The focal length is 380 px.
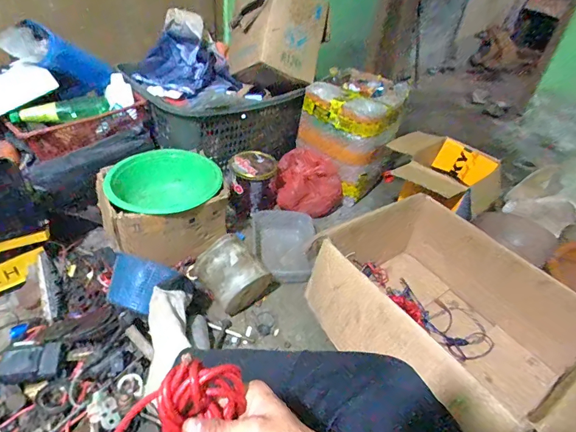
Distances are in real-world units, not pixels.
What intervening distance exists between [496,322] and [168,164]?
36.34 inches

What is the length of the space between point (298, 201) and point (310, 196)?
44mm

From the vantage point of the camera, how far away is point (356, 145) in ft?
3.868

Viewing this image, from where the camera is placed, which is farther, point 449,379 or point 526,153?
point 526,153

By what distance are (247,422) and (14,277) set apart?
0.828 m

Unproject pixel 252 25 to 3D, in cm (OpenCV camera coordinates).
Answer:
(-10.8, -58.0, 116.2)

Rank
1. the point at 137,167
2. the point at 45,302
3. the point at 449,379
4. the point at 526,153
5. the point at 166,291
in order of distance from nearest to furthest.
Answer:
the point at 449,379, the point at 166,291, the point at 45,302, the point at 137,167, the point at 526,153

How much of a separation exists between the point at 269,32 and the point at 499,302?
0.966 metres

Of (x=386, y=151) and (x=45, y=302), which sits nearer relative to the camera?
(x=45, y=302)

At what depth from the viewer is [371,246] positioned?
3.521ft

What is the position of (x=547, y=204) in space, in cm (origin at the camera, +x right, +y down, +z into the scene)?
(78.6, -3.4, 116.0)

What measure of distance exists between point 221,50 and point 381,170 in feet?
2.180

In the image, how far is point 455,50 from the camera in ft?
7.294

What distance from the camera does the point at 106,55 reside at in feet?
3.851

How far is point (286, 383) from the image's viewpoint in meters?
0.561

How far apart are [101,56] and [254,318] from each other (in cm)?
92.0

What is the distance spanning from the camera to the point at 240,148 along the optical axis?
1153mm

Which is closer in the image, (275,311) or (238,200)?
(275,311)

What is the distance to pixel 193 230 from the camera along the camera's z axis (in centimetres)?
90.7

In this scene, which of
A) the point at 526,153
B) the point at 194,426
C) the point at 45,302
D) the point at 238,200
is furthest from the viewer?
the point at 526,153

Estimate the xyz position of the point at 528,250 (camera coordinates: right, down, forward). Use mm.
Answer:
(690, 100, 1095)

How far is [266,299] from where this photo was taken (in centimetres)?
91.9

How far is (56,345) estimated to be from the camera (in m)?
0.743
